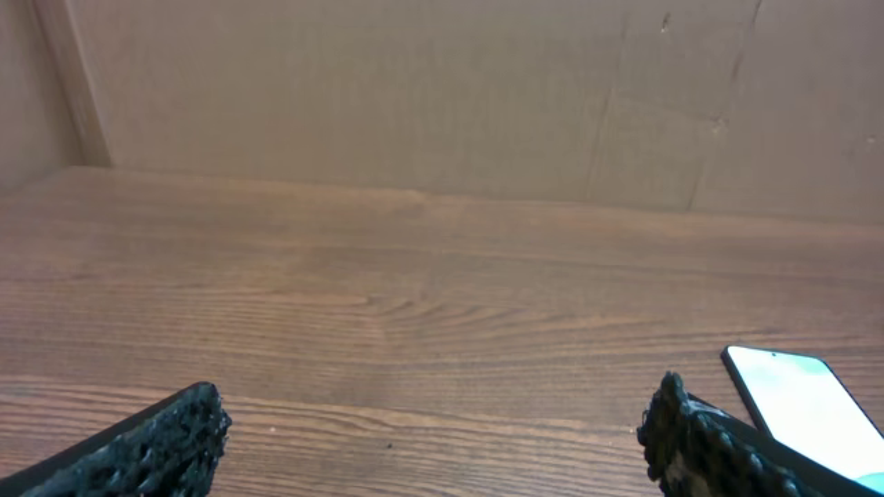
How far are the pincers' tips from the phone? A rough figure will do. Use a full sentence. Distance from the claw tips to the phone is estimated at 0.34 meters.
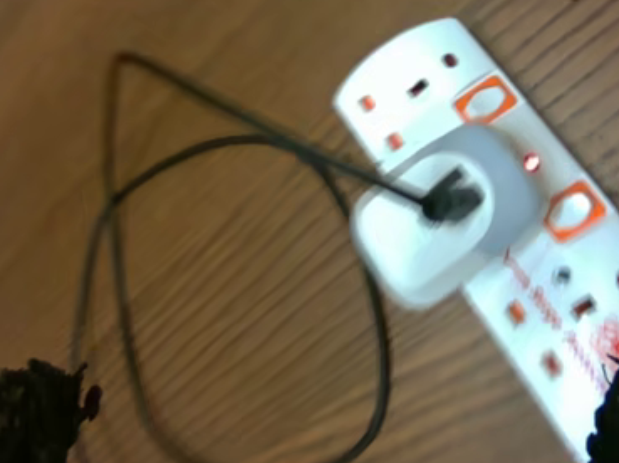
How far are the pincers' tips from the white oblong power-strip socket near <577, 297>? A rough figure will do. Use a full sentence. Distance from the claw tips to the white oblong power-strip socket near <577, 297> is estimated at 0.14 meters.
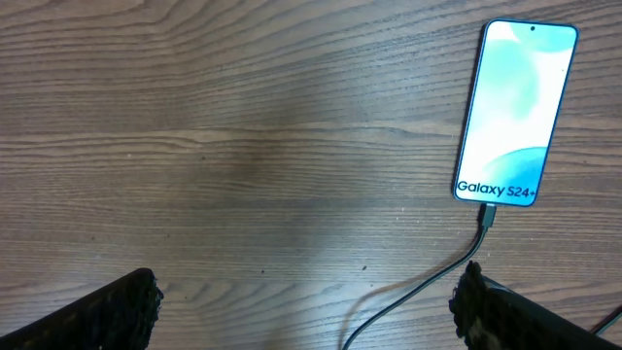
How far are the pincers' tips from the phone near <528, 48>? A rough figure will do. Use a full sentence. Distance from the claw tips to the phone is estimated at 0.29 meters.
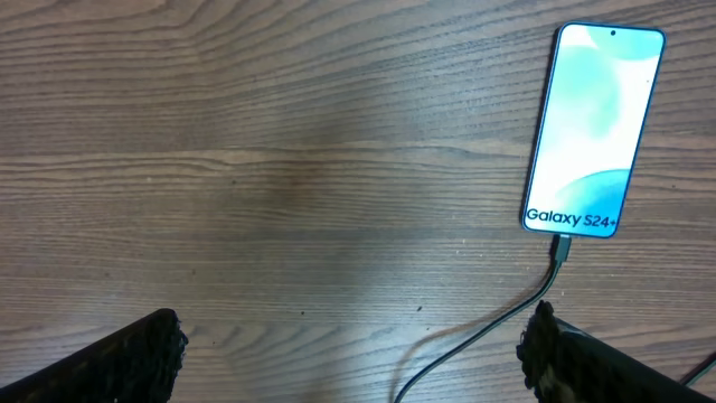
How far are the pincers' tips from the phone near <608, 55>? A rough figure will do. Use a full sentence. Distance from the claw tips to the phone is estimated at 0.29 meters.
